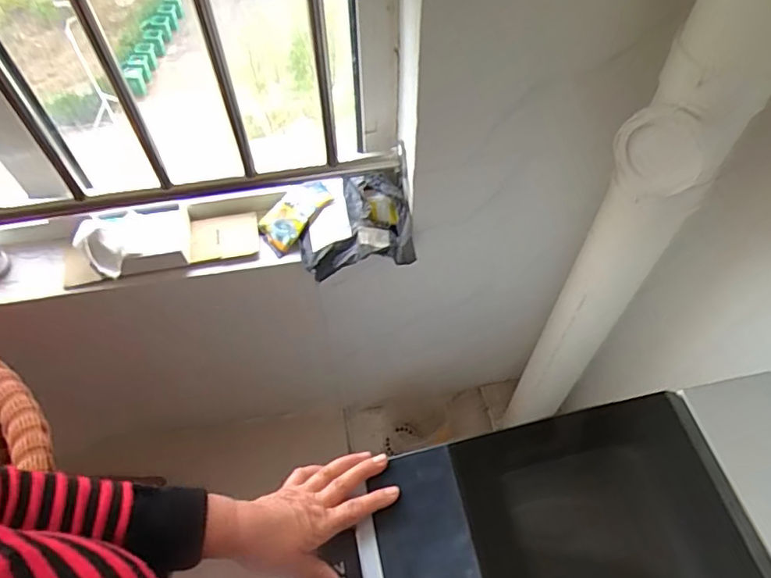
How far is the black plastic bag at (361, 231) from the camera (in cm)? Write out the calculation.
Opposite edges: (299, 243), (412, 221)
True size ≈ 20.1 cm
Size in the image = √((412 - 299)² + (243 - 221)²) = 115 px
Focal length ≈ 530 px
Distance = focal length × true size / size in the image = 530 × 20.1 / 115 = 92.6 cm
